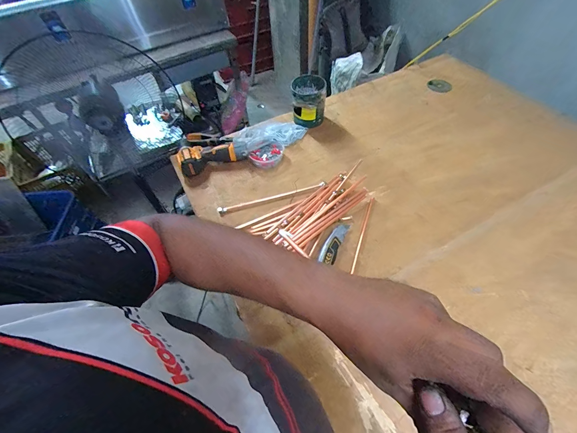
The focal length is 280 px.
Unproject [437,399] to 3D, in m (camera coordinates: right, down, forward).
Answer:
(0.101, 0.123, 0.190)

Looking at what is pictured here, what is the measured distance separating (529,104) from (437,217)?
65.7 cm

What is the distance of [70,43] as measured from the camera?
1136 mm

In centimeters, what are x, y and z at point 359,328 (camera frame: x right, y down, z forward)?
(5.5, 8.7, 21.9)

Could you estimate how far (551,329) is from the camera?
1.846ft

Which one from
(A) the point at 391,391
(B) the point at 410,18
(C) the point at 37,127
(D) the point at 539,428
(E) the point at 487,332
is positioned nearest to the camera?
(D) the point at 539,428

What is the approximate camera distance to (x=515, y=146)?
2.855 ft

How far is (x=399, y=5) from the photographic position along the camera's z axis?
1241mm

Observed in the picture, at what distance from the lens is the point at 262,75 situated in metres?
2.533

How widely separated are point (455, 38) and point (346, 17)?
506 millimetres

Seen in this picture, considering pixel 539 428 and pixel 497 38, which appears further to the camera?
pixel 497 38

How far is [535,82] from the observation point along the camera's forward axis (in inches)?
38.02

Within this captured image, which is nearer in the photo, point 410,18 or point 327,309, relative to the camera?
point 327,309

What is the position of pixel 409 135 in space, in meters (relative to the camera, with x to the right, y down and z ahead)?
(0.395, -0.267, 0.923)

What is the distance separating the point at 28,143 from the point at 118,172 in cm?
60.0

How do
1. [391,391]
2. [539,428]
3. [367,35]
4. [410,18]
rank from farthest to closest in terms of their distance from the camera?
1. [367,35]
2. [410,18]
3. [391,391]
4. [539,428]

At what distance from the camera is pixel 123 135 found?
157.6cm

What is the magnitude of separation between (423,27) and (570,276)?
1125 millimetres

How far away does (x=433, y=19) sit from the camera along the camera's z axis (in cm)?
118.3

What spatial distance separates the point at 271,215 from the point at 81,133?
5.627 ft

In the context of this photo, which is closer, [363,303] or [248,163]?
[363,303]

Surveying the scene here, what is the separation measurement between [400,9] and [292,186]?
1.055m

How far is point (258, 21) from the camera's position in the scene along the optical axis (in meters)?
2.271
